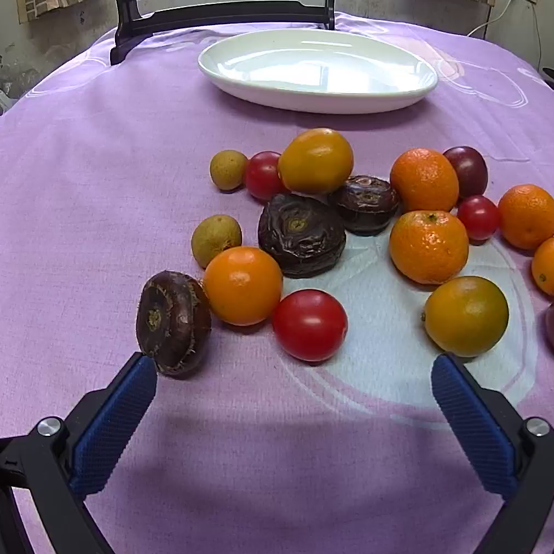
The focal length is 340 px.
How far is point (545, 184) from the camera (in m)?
0.24
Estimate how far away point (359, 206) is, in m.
0.18
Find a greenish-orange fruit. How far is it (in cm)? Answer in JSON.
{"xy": [466, 317], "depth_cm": 12.6}
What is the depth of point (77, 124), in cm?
27.2
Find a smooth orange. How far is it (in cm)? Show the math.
Location: (243, 286)
Opposite edges: (230, 248), (259, 323)
Size in pixels = √((259 − 230)² + (323 − 248)²) = 80 px
True size ≈ 3.4 cm
Depth = focal length × true size / size in pixels = 340 × 3.4 / 80 = 14.4 cm
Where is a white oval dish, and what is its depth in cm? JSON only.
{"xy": [243, 83], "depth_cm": 24.1}
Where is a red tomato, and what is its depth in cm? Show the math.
Location: (310, 325)
Opposite edges: (274, 307), (343, 341)
Size in pixels = √((343 − 274)² + (341 − 307)²) = 77 px
True size ≈ 3.1 cm
Depth = focal length × true size / size in pixels = 340 × 3.1 / 77 = 13.7 cm
